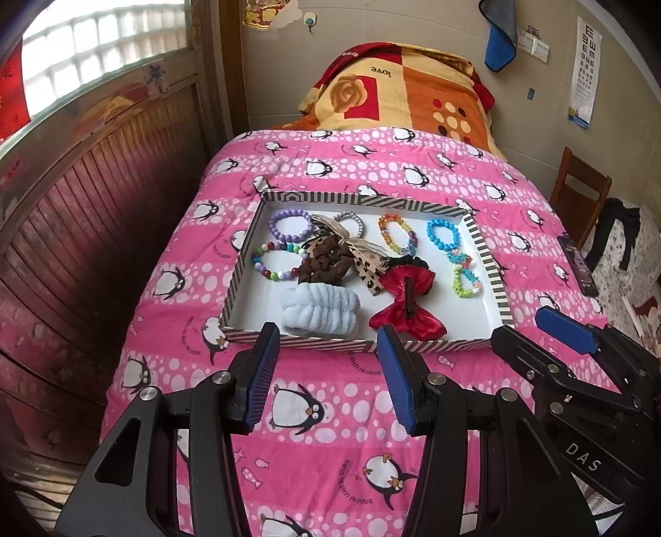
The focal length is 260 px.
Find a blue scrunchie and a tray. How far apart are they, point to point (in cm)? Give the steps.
Blue scrunchie: at (320, 308), depth ≈ 23.7 cm
Tray: at (481, 244), depth ≈ 32.4 cm
Difference in the image plane ≈ 24.4 cm
Depth difference = 32.4 - 23.7 = 8.7 cm
Total distance = √(difference in the image plane² + depth difference²) = √(24.4² + 8.7²) = 25.9 cm
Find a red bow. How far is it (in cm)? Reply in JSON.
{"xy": [407, 308], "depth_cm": 25.3}
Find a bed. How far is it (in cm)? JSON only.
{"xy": [331, 413], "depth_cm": 21.8}
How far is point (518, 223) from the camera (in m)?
0.41
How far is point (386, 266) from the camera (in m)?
0.30
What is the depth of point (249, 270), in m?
0.31
